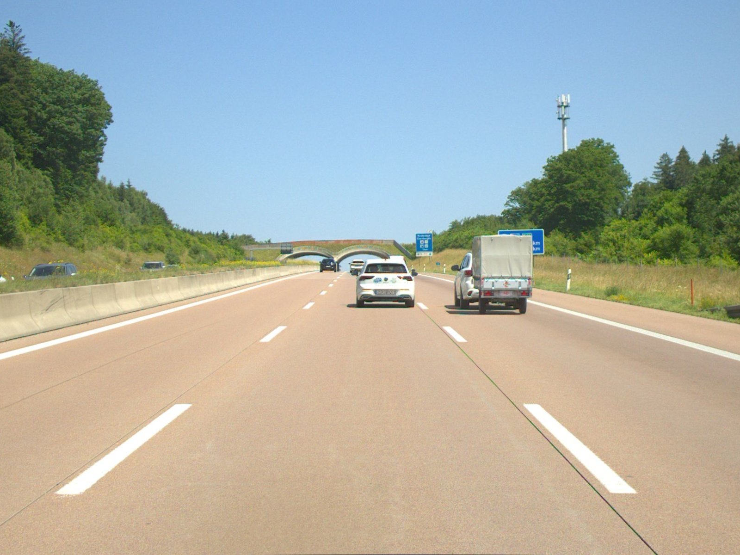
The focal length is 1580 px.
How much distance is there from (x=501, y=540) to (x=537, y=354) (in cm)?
1563

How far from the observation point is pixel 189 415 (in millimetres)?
14816

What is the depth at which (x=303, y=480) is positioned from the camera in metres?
10.6

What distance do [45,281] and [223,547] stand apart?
24672mm

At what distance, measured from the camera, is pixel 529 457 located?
11.8 m

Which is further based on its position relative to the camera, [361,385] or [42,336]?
[42,336]

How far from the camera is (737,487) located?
1038 cm

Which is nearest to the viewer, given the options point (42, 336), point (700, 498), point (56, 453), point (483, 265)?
point (700, 498)

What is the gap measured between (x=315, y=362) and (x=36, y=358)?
13.0 ft

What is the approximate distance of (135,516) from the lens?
9124mm

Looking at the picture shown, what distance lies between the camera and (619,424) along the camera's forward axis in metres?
14.0

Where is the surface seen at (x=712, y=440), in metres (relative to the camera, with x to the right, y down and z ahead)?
(2.81, 1.32, 12.94)

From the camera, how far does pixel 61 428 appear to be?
45.1 ft

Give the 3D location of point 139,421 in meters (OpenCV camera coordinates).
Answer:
(-2.07, 1.28, 14.28)

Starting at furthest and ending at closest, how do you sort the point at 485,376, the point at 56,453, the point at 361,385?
the point at 485,376 → the point at 361,385 → the point at 56,453

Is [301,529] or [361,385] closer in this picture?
[301,529]

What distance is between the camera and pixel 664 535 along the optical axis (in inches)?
336

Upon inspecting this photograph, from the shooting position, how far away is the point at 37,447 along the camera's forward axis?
12273 millimetres

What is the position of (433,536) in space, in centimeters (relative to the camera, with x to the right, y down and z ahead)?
(34, 138, 850)

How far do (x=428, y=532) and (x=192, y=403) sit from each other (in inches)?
293

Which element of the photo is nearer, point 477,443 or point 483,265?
point 477,443

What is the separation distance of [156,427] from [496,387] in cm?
539

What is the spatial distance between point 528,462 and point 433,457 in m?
0.73
